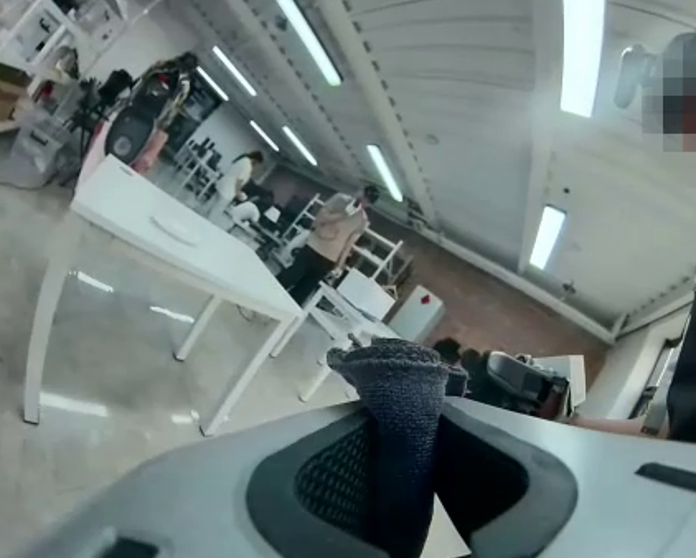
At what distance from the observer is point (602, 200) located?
1602 millimetres

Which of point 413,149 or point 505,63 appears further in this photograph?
point 413,149

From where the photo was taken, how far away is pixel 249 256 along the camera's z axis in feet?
4.182

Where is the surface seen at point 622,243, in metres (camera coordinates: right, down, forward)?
(2.945, -0.386, 1.714)

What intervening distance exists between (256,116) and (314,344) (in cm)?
616.1

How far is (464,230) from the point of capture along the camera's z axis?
4532mm

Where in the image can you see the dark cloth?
(395, 406)

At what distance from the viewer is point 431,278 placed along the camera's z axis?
15.829 feet

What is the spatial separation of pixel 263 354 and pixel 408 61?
2.973m

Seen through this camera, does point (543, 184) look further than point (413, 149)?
No

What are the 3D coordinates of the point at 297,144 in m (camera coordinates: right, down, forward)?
(-1.358, -3.373, 5.929)

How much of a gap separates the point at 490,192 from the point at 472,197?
462 millimetres

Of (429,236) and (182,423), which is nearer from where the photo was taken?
(182,423)

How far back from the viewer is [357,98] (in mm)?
3355

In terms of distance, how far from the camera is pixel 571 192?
1869 millimetres

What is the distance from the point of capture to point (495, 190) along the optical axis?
2.863 metres

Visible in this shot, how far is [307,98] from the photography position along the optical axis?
4181 mm

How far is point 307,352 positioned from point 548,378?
286.6 centimetres
